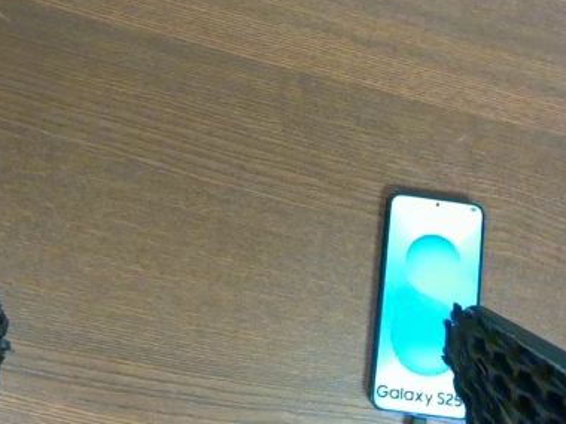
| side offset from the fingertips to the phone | Right: 14.9 cm. |
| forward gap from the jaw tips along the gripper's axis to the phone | 21.7 cm. |
